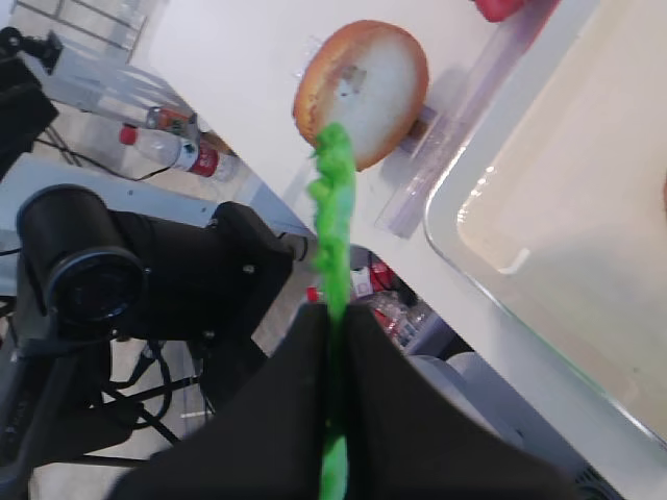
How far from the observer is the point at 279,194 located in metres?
0.44

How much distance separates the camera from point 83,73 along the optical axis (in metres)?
1.03

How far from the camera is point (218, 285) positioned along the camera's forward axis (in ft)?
1.34

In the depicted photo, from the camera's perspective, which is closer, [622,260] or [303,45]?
[622,260]

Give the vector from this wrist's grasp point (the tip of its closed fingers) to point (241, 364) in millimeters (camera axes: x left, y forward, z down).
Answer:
(80, 309, 85)

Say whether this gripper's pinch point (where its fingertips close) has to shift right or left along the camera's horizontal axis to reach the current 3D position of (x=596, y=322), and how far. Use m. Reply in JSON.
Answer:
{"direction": "right", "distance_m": 0.136}

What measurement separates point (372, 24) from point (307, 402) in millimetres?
260

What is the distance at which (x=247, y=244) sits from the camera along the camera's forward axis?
1.425 feet

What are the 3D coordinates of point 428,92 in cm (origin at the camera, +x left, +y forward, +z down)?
(-6.5, 35.7, -10.0)

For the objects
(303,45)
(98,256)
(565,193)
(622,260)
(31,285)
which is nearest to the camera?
(622,260)

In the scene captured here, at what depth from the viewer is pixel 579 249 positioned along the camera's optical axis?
0.28 meters

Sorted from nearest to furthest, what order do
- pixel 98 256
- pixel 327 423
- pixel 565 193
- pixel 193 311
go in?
pixel 327 423 < pixel 565 193 < pixel 98 256 < pixel 193 311

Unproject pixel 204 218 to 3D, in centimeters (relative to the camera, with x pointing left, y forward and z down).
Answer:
(26.0, 100.6, -3.2)

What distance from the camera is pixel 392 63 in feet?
1.01

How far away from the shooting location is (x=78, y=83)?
3.389ft

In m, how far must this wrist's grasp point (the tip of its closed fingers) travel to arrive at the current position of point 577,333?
0.20

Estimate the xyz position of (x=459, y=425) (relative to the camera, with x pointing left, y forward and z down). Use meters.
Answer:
(-0.017, 0.070, 0.026)

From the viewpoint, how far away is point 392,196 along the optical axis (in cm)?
35.9

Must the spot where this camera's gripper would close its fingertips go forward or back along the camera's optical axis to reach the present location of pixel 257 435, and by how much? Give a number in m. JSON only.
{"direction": "back", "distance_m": 0.056}

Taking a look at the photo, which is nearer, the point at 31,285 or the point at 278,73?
the point at 31,285

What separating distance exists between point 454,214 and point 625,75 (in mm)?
118

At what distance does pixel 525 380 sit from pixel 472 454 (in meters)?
0.25

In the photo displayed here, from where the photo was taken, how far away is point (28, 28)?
224.0cm

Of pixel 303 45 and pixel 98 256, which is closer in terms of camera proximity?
pixel 98 256

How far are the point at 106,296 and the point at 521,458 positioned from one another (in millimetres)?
326

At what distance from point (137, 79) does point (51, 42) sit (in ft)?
0.60

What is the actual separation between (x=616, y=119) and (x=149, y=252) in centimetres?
30.7
